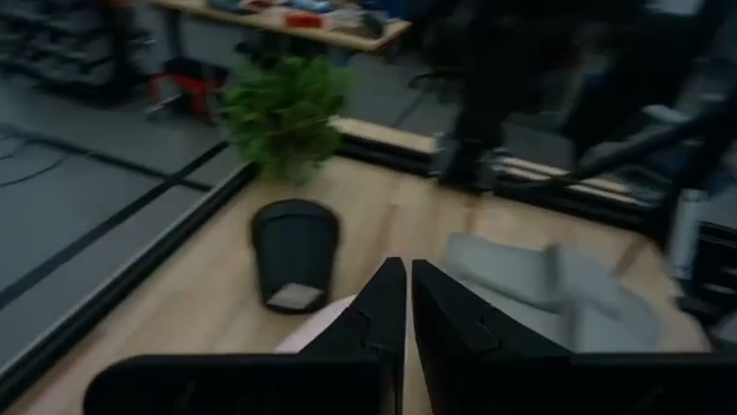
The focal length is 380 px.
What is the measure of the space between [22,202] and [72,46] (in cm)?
115.8

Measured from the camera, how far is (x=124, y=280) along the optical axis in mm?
456

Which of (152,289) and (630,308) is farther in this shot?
(152,289)

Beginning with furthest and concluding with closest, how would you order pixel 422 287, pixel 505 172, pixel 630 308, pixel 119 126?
pixel 119 126, pixel 505 172, pixel 630 308, pixel 422 287

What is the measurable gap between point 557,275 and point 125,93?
10.468ft

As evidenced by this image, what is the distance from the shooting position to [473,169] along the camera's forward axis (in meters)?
0.73

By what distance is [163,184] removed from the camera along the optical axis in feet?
6.74

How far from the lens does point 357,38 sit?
1908 millimetres

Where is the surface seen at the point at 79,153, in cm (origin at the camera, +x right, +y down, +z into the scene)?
(-163.4, -30.3, 215.8)

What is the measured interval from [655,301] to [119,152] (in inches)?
100.69

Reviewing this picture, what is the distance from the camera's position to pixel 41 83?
258.7 cm

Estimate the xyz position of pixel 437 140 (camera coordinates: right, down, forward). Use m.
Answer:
(0.159, -0.153, 0.879)

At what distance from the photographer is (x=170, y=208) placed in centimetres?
190.6

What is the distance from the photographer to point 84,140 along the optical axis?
7.438 feet

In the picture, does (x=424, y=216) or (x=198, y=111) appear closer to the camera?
(x=424, y=216)

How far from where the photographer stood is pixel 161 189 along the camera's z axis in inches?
79.34

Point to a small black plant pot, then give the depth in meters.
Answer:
(296,252), 0.422 meters

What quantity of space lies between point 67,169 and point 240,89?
2022mm
